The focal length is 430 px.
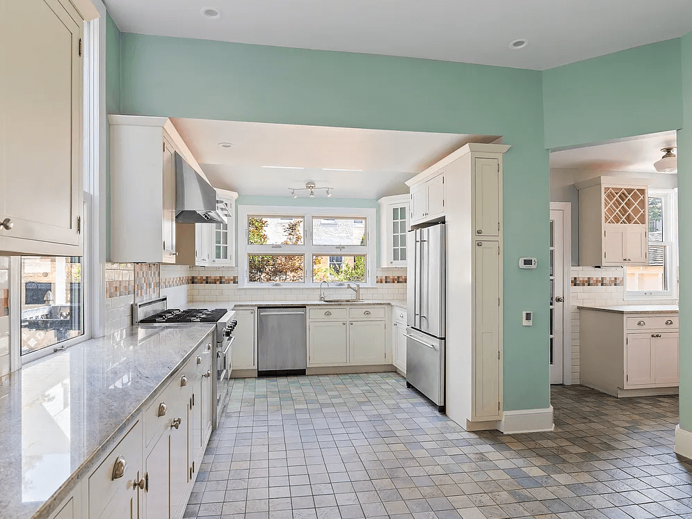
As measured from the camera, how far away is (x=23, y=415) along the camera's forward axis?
48.5 inches

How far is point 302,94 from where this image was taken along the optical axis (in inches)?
128

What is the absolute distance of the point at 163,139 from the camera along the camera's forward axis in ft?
9.44

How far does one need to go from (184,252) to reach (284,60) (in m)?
2.07

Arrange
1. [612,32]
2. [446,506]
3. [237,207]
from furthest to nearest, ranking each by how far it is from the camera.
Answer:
1. [237,207]
2. [612,32]
3. [446,506]

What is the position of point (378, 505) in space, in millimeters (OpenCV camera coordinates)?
(181, 1385, 2425)

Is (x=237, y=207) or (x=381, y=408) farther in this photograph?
(x=237, y=207)

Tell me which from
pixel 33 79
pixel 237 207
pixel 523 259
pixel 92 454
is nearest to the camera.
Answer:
pixel 92 454

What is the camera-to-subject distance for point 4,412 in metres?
1.26

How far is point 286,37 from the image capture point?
3.09 m

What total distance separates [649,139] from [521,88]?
146 cm

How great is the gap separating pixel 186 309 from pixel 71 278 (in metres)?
2.00

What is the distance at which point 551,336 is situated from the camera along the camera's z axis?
17.5 ft

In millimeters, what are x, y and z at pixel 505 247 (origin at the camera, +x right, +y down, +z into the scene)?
(1312, -98, 3645)

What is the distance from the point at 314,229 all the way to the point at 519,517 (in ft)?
15.5

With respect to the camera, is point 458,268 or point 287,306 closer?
point 458,268

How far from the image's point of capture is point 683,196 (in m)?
3.29

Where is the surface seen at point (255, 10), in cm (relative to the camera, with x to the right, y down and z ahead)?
(-58, -158, 275)

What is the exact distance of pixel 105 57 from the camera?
8.87 feet

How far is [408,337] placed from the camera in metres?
4.81

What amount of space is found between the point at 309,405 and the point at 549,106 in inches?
136

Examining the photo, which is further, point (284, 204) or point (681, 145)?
point (284, 204)

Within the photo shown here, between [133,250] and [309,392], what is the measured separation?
8.73 ft
